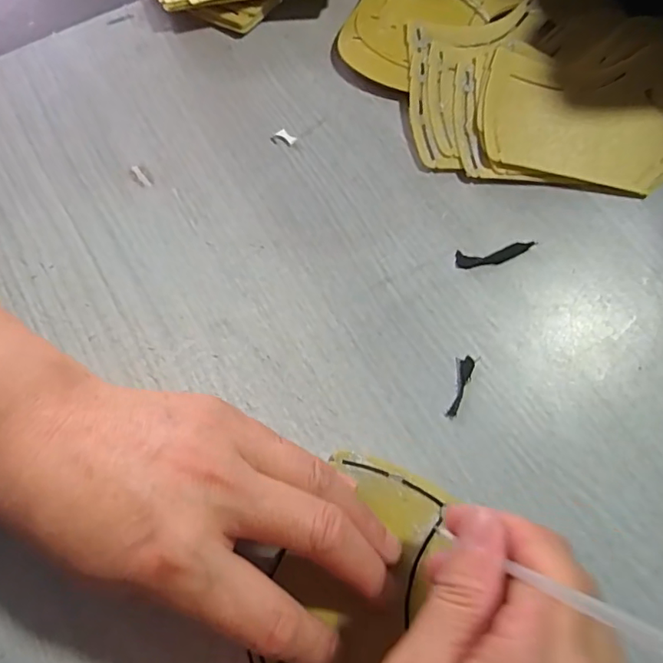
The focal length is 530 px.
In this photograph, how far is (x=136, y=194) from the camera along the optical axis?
0.964 ft

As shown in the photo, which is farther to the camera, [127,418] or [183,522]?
[127,418]

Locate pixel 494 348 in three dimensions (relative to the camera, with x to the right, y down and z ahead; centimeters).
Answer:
(8.1, 0.9, 26.8)

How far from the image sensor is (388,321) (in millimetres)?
272

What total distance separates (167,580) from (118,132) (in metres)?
0.248

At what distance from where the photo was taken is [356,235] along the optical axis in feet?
0.948

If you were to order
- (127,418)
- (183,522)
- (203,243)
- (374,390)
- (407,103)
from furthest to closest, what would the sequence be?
(407,103), (203,243), (374,390), (127,418), (183,522)

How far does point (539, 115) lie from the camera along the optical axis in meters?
0.305

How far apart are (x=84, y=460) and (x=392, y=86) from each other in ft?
0.866

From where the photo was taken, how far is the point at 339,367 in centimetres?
26.1

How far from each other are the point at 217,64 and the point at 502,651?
1.105 feet

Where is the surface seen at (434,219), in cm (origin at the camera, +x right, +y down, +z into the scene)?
(5.6, -6.1, 29.3)

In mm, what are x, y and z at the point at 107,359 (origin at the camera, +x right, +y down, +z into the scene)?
(-111, 14, 260)

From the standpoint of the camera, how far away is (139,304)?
0.883 ft

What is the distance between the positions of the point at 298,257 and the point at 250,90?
11.9cm

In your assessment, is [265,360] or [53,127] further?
[53,127]

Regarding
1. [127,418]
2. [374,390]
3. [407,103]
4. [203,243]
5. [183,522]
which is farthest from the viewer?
[407,103]

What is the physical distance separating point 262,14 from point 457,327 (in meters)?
0.233

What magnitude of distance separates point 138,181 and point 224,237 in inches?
2.42

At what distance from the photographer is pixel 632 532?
0.239 meters

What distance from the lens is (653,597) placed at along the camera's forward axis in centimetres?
23.0

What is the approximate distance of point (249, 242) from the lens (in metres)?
0.286

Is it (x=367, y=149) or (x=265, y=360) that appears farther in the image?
(x=367, y=149)
